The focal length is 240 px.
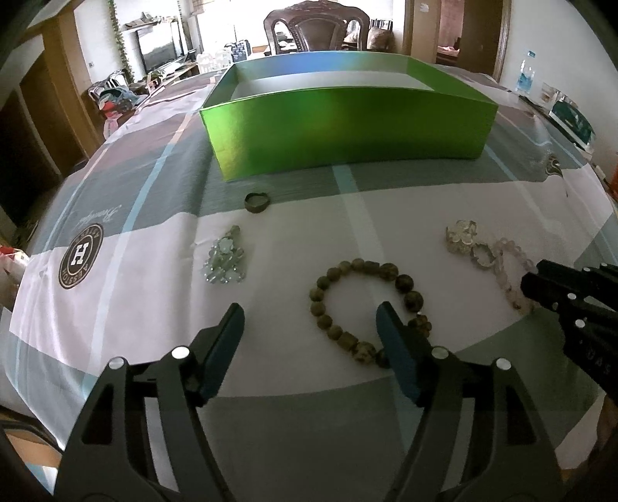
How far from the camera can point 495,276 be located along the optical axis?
0.129 meters

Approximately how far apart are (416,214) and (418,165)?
0.067 meters

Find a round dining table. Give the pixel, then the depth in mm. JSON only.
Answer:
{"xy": [335, 438], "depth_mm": 86}

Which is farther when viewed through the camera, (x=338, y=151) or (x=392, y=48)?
(x=392, y=48)

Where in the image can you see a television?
(160, 46)

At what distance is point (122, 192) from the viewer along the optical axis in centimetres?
21.4

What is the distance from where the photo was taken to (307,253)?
15.1 centimetres

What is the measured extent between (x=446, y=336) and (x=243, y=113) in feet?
0.645

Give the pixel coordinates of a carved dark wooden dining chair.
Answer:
[317, 27]

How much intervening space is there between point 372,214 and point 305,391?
12.5 centimetres

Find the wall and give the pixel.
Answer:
[96,38]

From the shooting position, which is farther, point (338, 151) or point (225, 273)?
point (338, 151)

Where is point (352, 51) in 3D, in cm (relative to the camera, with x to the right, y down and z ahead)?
(6.5, -29.0, 26.5)

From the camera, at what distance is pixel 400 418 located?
89 mm

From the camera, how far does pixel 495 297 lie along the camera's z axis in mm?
120

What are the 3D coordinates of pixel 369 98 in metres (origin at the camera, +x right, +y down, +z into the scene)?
(0.045, -0.110, 0.150)

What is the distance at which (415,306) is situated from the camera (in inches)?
4.73

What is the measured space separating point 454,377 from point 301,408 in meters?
0.075

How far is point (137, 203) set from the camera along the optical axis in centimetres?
19.7

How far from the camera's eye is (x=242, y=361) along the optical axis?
112 millimetres

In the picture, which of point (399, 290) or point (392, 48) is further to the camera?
point (392, 48)
